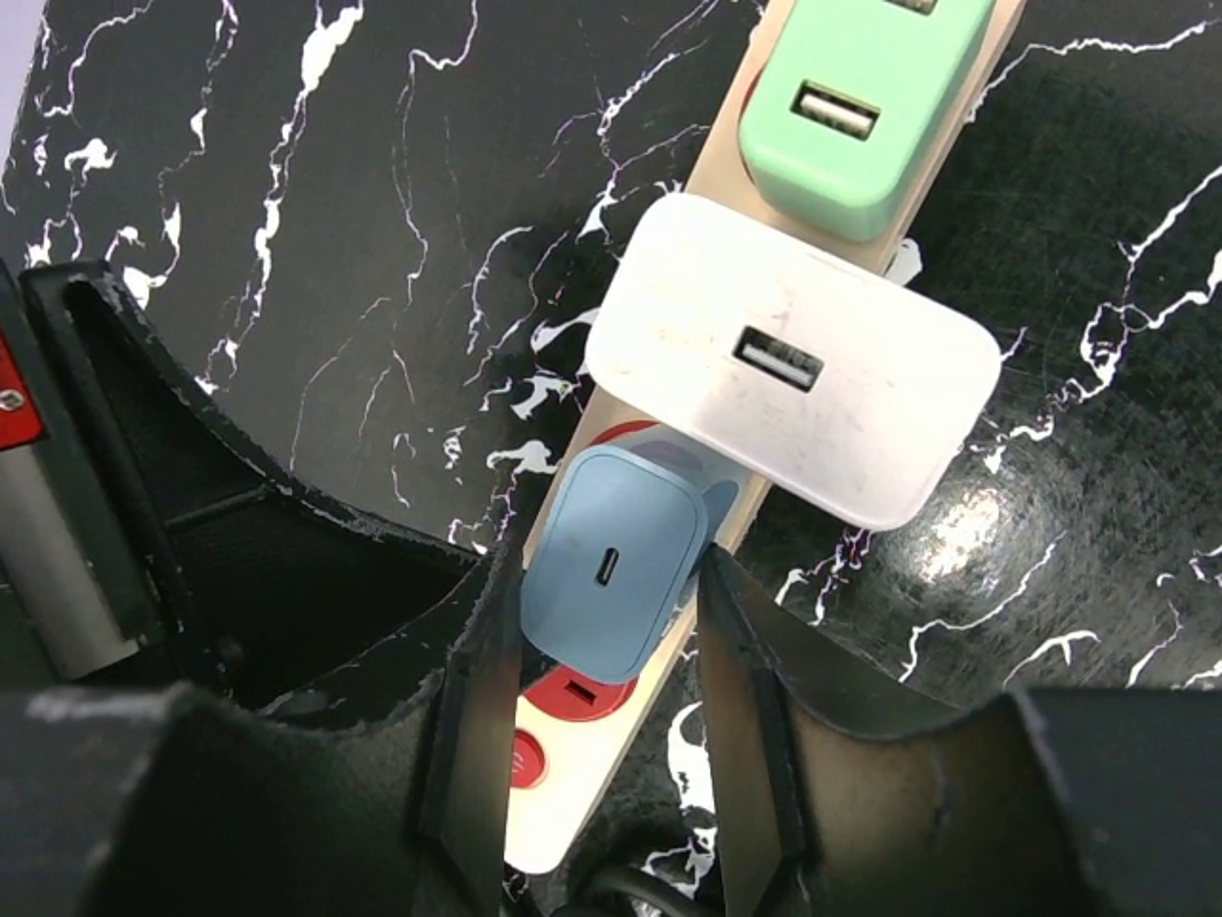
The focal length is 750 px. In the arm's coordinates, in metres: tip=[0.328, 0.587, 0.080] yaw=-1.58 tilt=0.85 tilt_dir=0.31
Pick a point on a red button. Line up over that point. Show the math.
Red button: pixel (527, 772)
Spot straight below the gripper: (609, 564)
Offset right in the image ≈ -0.035 m
Offset up in the image ≈ -0.063 m
Image right, in the arm's axes = (cos(yaw), sin(yaw)) = (cos(-1.58), sin(-1.58)) = (-0.009, -1.000)
Image up, in the arm's axes = (-sin(yaw), cos(yaw)) = (1.000, -0.009)
Move = offset right × image right + offset up × image up = -0.035 × (-0.009, -1.000) + (-0.063) × (1.000, -0.009) = (-0.063, 0.036) m
Goal = tip + move = (0.328, 0.587) + (-0.063, 0.036) = (0.265, 0.623) m
Length of the move = √((-0.063)² + 0.036²) = 0.073 m
Lined up before moving (within 0.02 m)? 0.073 ≥ 0.02, so no
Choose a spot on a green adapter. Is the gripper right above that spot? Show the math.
Green adapter: pixel (863, 75)
Spot straight below the gripper: (609, 564)
Offset right in the image ≈ 0.048 m
Offset up in the image ≈ 0.079 m
Image right, in the arm's axes = (cos(yaw), sin(yaw)) = (cos(-1.58), sin(-1.58)) = (-0.009, -1.000)
Image up, in the arm's axes = (-sin(yaw), cos(yaw)) = (1.000, -0.009)
Move = offset right × image right + offset up × image up = 0.048 × (-0.009, -1.000) + 0.079 × (1.000, -0.009) = (0.079, -0.049) m
Goal = tip + move = (0.328, 0.587) + (0.079, -0.049) = (0.407, 0.538) m
Length of the move = √(0.079² + (-0.049)²) = 0.093 m
Lined up (within 0.02 m)? 0.093 ≥ 0.02, so no
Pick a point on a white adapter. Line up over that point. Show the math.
White adapter: pixel (821, 373)
Spot straight below the gripper: (609, 564)
Offset right in the image ≈ 0.044 m
Offset up in the image ≈ 0.035 m
Image right, in the arm's axes = (cos(yaw), sin(yaw)) = (cos(-1.58), sin(-1.58)) = (-0.009, -1.000)
Image up, in the arm's axes = (-sin(yaw), cos(yaw)) = (1.000, -0.009)
Move = offset right × image right + offset up × image up = 0.044 × (-0.009, -1.000) + 0.035 × (1.000, -0.009) = (0.035, -0.044) m
Goal = tip + move = (0.328, 0.587) + (0.035, -0.044) = (0.363, 0.543) m
Length of the move = √(0.035² + (-0.044)²) = 0.056 m
Lined up before moving (within 0.02 m)? 0.056 ≥ 0.02, so no
